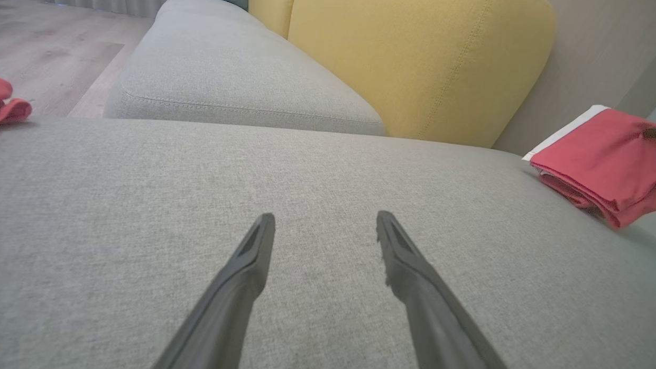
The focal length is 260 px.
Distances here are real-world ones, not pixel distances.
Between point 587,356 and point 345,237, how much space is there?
6.83 inches

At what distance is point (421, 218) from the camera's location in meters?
0.218

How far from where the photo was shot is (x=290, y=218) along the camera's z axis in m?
0.179

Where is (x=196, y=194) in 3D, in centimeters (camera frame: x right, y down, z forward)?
(-9.1, 0.7, 17.6)

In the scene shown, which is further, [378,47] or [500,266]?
[378,47]

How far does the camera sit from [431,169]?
1.042ft

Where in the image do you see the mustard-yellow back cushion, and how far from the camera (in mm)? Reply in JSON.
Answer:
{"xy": [408, 65], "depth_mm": 623}

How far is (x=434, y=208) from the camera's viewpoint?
0.237 m

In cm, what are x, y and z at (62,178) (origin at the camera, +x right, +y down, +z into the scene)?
(-17.3, -0.4, 15.9)

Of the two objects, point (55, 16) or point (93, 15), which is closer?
point (55, 16)

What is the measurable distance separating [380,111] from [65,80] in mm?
1383

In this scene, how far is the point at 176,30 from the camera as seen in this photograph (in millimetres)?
710

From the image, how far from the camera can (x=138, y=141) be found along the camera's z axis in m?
0.219

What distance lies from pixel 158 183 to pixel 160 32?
743mm

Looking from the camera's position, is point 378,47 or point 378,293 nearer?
point 378,293

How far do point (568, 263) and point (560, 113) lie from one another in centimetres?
56.8

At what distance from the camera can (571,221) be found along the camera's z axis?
1.011 ft

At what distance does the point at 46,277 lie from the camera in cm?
10.7
